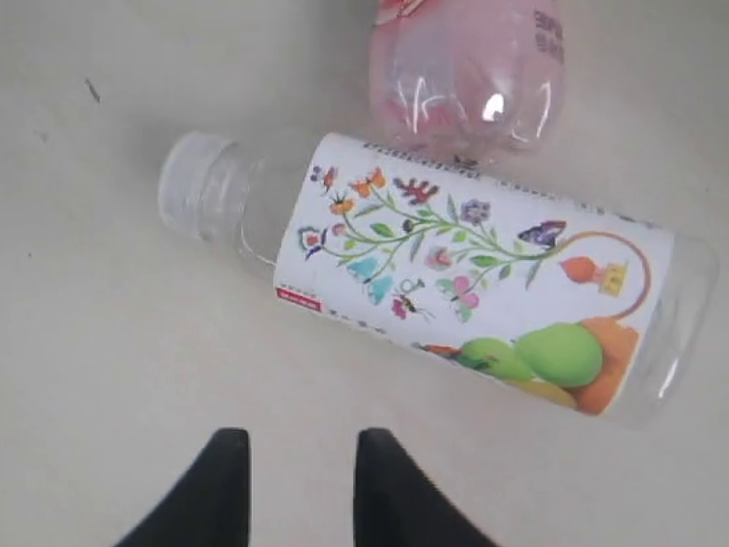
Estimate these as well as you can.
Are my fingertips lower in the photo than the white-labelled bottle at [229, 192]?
yes
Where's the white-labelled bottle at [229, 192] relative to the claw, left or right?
left
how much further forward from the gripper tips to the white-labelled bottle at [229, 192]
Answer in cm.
13.6 cm
